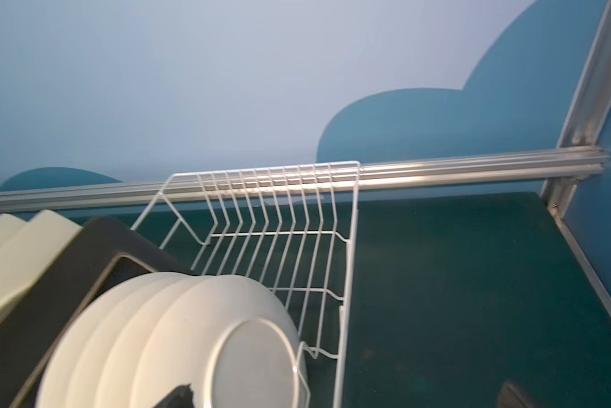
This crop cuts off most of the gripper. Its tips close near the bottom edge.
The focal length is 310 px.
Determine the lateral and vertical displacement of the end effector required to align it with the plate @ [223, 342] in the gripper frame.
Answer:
It's 9.4 centimetres left and 11.0 centimetres down.
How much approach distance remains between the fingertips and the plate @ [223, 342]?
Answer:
About 12.5 centimetres along the axis.
